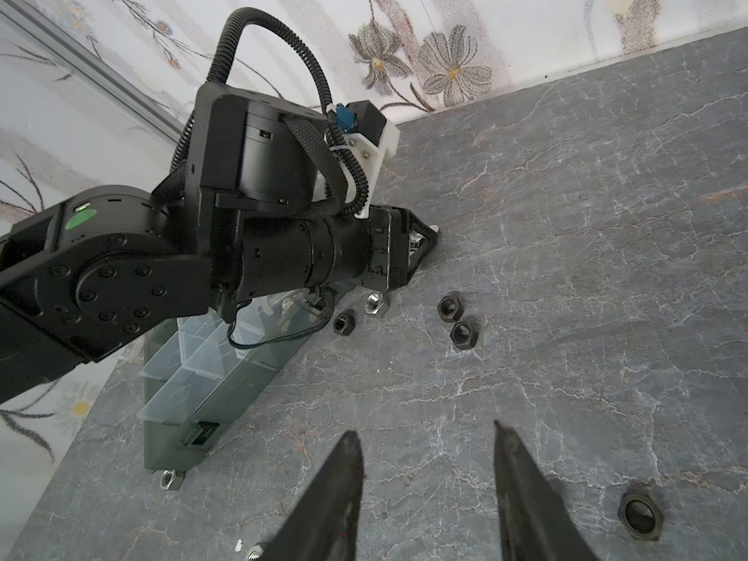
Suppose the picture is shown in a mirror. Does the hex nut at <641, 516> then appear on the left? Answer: yes
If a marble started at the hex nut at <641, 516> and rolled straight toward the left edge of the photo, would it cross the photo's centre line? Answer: yes
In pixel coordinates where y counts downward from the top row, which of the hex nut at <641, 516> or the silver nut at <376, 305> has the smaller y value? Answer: the silver nut
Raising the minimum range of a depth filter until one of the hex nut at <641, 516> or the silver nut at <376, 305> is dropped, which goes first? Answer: the hex nut
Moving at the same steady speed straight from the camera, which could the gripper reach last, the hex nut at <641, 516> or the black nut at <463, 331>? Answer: the black nut
